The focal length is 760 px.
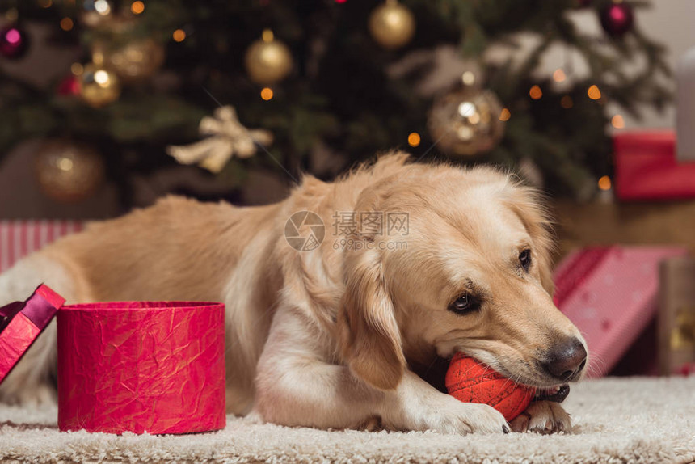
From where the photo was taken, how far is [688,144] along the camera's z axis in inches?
93.9

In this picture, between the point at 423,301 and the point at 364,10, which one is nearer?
the point at 423,301

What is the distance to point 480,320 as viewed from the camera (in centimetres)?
131

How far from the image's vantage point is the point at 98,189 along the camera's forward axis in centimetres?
349

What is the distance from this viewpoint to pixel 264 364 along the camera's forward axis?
1512 millimetres

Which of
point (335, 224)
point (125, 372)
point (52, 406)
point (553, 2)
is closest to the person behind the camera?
point (125, 372)

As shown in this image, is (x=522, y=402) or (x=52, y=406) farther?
(x=52, y=406)

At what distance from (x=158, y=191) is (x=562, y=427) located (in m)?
3.44

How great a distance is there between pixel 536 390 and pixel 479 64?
5.85 ft

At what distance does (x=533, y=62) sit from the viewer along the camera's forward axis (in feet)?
10.6

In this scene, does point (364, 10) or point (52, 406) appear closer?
point (52, 406)

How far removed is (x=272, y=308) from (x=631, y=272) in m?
1.94

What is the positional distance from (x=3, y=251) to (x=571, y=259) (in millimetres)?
2398

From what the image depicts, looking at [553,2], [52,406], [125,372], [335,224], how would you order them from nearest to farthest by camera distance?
[125,372] < [335,224] < [52,406] < [553,2]

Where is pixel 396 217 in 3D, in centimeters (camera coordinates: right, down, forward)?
(9, -3, 140)

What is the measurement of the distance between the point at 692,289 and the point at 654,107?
1.08 m

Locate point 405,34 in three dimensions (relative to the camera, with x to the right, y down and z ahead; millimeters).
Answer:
(221, -757, 2893)

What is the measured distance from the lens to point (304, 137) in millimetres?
2812

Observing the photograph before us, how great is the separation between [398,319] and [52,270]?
1.10 metres

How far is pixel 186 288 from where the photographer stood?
6.26 ft

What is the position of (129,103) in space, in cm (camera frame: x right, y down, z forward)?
(-85, -50, 295)

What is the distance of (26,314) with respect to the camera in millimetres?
1367

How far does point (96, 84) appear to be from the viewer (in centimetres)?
288
